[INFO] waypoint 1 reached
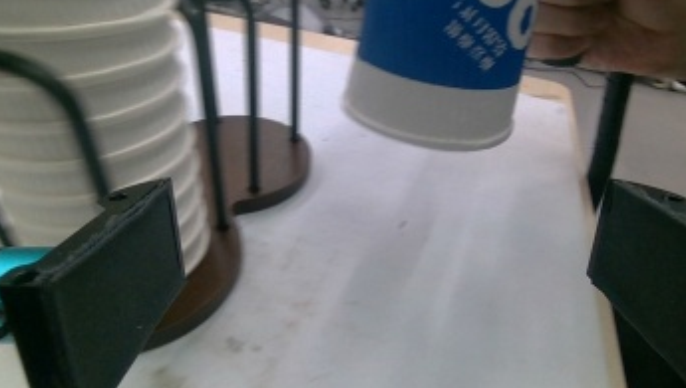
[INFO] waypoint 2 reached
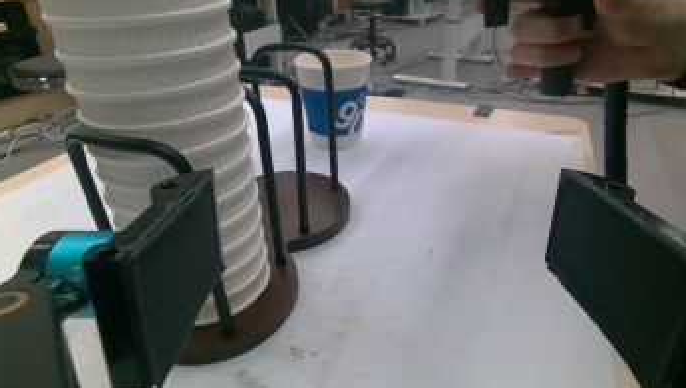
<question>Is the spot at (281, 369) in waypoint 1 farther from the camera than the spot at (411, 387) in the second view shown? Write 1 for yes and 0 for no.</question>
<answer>0</answer>
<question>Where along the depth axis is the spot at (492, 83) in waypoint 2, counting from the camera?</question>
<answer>2.812m</answer>
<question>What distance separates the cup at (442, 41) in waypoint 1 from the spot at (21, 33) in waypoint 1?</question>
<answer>0.127m</answer>
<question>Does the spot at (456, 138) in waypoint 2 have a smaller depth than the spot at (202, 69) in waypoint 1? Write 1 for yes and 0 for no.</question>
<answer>0</answer>
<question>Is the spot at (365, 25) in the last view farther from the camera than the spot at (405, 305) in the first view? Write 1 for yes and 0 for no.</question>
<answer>1</answer>
